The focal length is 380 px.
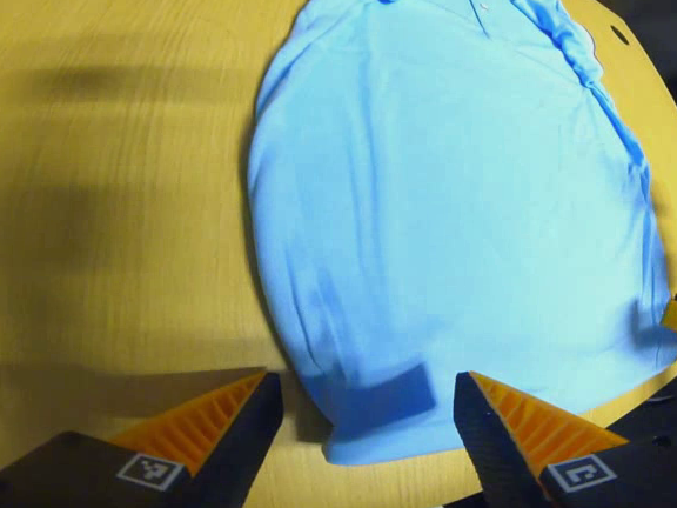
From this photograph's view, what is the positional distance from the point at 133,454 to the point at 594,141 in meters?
0.384

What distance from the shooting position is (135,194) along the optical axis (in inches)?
5.34

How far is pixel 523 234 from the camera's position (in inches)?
7.98

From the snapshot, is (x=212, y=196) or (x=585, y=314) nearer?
(x=212, y=196)

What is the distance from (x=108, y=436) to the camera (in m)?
0.112

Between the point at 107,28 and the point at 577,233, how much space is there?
1.099 ft

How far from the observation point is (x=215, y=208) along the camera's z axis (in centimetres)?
14.8

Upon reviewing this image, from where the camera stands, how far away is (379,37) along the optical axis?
0.655 feet

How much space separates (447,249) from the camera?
0.593ft

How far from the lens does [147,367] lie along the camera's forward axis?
0.411 ft

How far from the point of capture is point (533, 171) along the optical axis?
0.220 m

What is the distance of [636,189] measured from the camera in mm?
274

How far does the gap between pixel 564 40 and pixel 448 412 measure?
41.1 cm

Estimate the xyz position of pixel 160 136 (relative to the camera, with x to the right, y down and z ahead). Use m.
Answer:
(-0.080, -0.056, 0.143)

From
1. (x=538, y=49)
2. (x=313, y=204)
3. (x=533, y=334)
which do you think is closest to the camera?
(x=313, y=204)

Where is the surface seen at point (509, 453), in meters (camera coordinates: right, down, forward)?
(0.046, 0.067, 0.084)

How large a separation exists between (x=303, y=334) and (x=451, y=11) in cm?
30.3

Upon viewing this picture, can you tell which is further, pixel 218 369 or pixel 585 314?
pixel 585 314

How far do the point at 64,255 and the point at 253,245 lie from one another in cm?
8.2

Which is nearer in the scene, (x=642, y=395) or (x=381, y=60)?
(x=381, y=60)

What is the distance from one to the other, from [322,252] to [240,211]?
0.040 meters

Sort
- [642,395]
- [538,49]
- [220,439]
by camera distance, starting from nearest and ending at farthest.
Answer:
[220,439], [642,395], [538,49]

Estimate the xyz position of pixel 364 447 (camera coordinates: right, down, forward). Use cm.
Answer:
(1.0, 9.8, 14.5)
